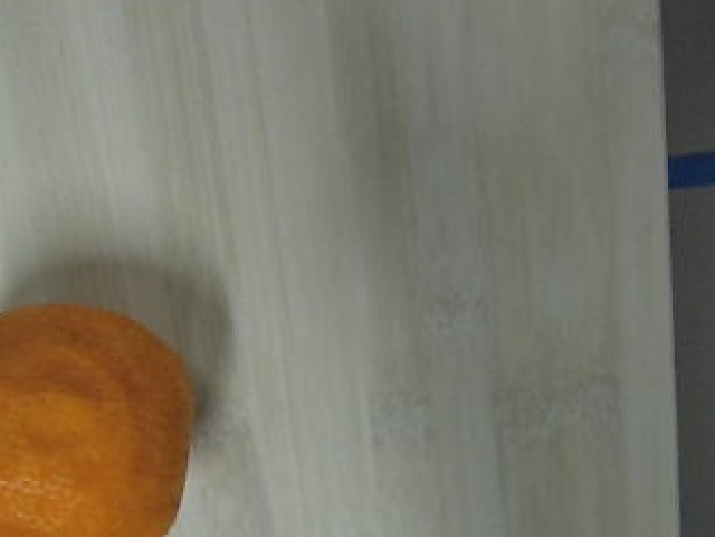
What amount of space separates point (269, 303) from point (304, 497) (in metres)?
0.064

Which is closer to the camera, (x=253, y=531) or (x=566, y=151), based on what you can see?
(x=566, y=151)

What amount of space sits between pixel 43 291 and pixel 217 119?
76 millimetres

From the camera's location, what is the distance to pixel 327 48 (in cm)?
29.6

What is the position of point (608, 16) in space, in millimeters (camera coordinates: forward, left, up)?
(291, -68, 68)

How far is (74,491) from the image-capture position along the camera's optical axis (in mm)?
254

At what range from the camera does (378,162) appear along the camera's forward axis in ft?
0.987

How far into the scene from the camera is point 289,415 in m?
0.318

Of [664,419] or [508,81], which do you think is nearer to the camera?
[508,81]

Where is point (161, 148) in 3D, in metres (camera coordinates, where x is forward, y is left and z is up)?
(0.304, 0.057, 0.035)

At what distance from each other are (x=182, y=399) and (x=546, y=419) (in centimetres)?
11.1

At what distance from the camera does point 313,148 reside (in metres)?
0.301

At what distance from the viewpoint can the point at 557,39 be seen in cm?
29.2

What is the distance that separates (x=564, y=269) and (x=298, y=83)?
0.307ft

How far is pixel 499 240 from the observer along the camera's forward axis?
0.997ft

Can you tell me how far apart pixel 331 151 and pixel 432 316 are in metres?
0.057

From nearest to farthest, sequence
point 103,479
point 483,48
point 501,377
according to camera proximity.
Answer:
point 103,479 → point 483,48 → point 501,377

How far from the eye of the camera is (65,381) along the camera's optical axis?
25.7 centimetres

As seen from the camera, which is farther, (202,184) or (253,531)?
(253,531)

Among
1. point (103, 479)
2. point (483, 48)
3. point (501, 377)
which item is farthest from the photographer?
point (501, 377)

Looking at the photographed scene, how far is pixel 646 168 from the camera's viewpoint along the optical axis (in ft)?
0.982

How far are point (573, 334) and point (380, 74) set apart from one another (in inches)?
3.73

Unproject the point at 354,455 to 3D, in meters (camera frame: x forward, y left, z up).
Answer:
(0.320, 0.001, -0.058)
